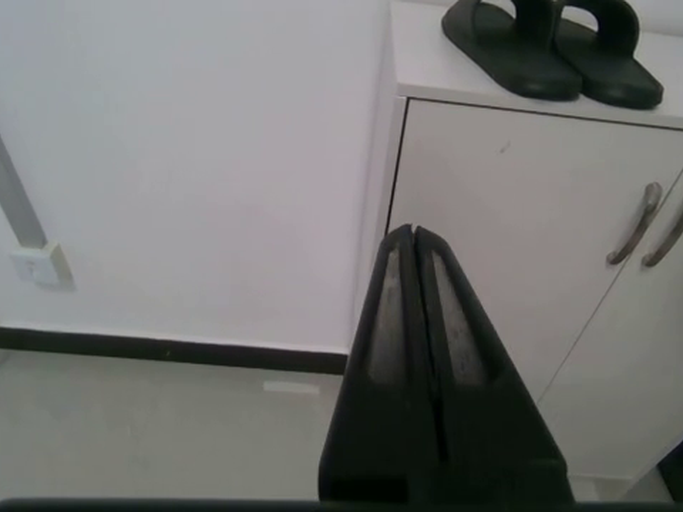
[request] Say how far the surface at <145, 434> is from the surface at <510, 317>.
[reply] Around 25.7 inches
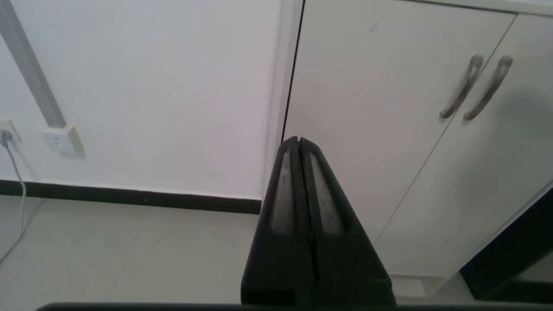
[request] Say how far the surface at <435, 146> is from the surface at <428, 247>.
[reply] Around 11.0 inches
